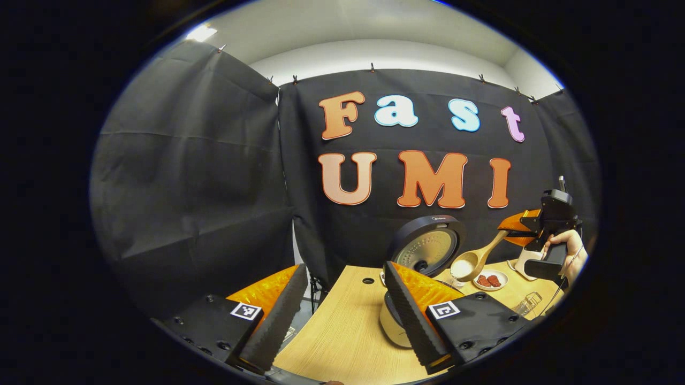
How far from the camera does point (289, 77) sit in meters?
0.888

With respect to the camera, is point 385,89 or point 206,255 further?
point 385,89

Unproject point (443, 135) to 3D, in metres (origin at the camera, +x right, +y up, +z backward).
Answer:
(0.499, 0.332, -0.697)

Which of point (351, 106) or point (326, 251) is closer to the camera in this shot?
point (351, 106)

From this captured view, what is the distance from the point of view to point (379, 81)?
75.6cm

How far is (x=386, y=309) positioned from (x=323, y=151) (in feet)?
2.794

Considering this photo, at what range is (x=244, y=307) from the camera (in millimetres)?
62

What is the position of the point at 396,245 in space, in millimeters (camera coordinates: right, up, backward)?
(121, -132, -360)

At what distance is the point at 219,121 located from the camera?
1.589ft

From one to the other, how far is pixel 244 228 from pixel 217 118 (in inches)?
20.56

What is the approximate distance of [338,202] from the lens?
35.58 inches

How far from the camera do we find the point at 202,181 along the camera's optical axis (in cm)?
43.3

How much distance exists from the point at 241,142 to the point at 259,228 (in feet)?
1.463

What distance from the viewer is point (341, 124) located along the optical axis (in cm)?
84.2

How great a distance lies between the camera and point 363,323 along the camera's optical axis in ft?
1.352

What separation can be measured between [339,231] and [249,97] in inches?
38.06

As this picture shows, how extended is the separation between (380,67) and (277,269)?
1467mm

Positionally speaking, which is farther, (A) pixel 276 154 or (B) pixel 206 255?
(A) pixel 276 154

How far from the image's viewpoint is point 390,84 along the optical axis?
74.2 centimetres

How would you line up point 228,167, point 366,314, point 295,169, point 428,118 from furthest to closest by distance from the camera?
point 295,169, point 428,118, point 228,167, point 366,314

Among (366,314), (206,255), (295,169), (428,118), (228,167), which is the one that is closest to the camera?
(206,255)

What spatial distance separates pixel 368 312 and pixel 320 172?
792 millimetres

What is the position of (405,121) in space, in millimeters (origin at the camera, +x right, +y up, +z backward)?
(312, 419, -748)
